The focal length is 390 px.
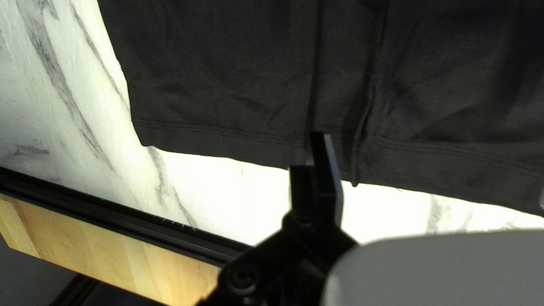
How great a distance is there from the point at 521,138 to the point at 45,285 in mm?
677

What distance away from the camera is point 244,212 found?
285 mm

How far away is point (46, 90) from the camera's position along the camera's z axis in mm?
275

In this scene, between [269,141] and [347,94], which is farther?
[269,141]

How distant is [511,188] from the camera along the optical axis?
199 mm

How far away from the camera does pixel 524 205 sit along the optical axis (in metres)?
0.202

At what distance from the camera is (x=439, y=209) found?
0.226m

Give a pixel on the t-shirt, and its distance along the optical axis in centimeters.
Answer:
(237, 76), 21.4 centimeters

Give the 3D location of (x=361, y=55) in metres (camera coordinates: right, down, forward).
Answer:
(0.042, -0.046, 0.184)

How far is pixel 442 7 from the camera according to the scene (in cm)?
16.1

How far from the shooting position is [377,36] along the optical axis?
0.576 feet

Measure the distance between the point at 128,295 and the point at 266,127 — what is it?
591 millimetres

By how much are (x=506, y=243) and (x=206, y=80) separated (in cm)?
17.8

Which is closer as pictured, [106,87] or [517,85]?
[517,85]

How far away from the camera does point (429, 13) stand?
163 millimetres

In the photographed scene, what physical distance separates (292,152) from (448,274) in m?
0.166

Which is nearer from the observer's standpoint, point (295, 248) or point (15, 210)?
point (295, 248)

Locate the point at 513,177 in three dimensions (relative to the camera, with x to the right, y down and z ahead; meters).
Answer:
(0.121, 0.012, 0.195)
